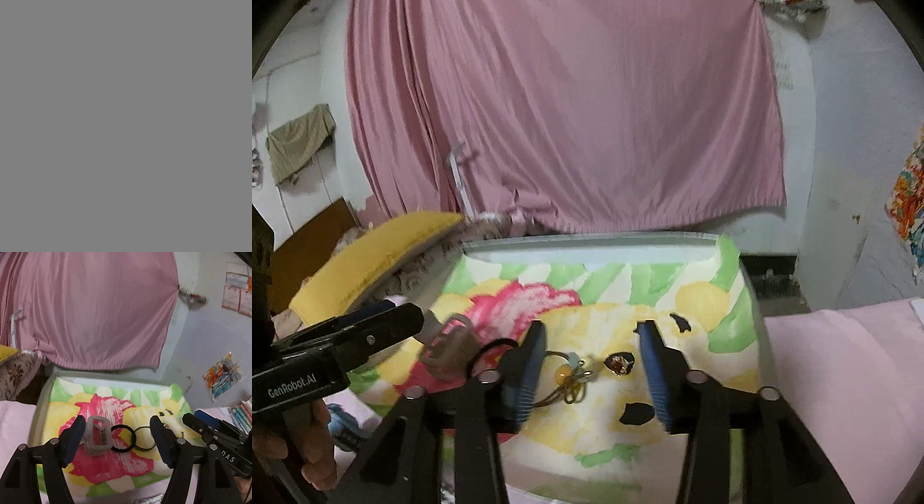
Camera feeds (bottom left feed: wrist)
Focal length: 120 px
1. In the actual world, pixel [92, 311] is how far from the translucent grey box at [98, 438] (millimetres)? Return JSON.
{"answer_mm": 1023}
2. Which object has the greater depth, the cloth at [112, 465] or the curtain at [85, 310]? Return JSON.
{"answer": "curtain"}
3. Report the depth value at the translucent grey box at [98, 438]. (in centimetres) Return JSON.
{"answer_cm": 17.7}
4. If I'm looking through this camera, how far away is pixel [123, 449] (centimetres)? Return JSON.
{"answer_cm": 17.1}
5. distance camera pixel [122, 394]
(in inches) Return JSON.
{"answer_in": 11.8}
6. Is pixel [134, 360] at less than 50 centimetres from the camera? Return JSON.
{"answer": false}
